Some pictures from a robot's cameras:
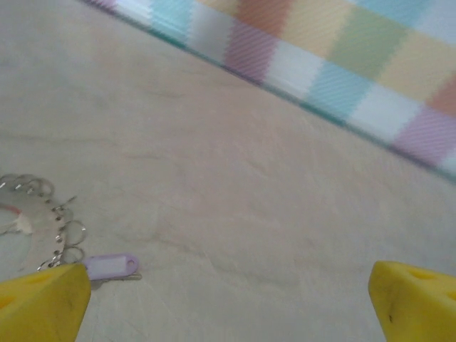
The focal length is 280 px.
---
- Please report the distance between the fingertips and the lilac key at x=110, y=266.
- about 200 mm
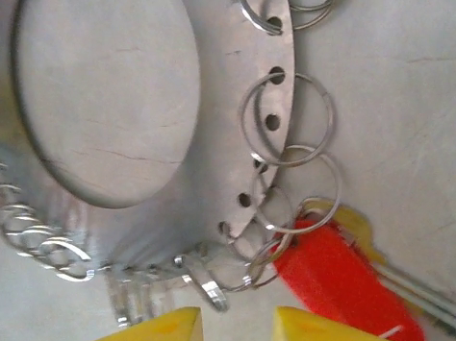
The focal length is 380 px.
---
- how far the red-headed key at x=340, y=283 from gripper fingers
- about 29 mm
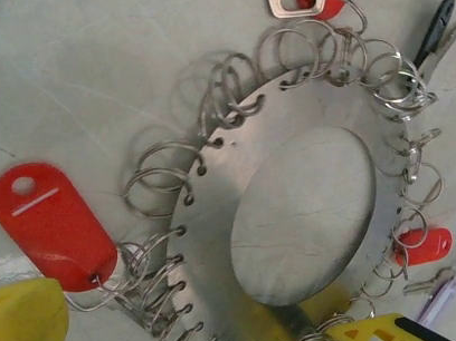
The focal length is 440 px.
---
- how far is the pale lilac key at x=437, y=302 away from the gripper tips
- about 246 mm
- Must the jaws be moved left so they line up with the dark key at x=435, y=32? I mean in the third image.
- no
